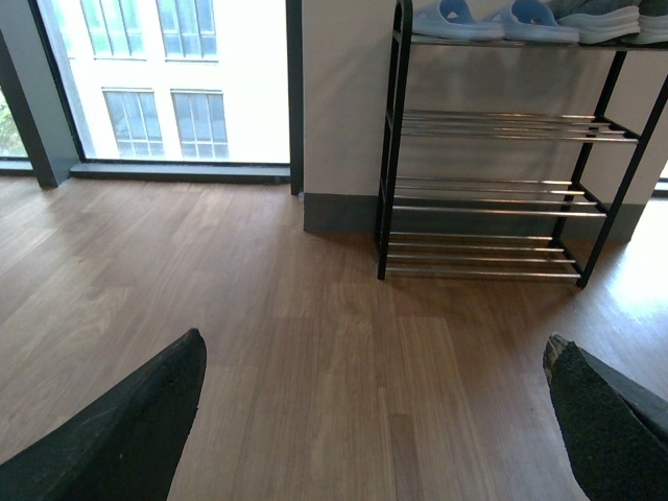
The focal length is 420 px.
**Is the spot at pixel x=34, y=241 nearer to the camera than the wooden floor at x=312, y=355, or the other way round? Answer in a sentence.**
Looking at the wooden floor at x=312, y=355 and the spot at pixel x=34, y=241, what sits nearer the lens is the wooden floor at x=312, y=355.

